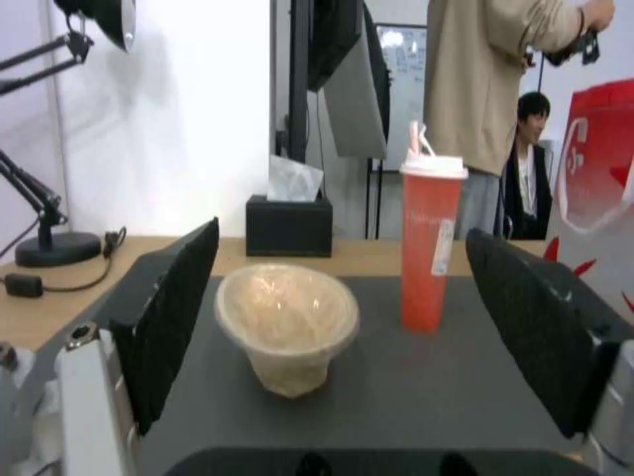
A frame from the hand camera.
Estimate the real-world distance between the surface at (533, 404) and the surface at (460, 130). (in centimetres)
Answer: About 109.6 cm
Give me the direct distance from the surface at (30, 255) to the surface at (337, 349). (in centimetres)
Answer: About 67.7 cm
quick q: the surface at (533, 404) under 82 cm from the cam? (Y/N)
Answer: Y
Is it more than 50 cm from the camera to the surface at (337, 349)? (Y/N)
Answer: N
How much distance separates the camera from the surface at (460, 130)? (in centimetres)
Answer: About 127.4 cm
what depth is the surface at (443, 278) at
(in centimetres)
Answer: About 44.4 cm
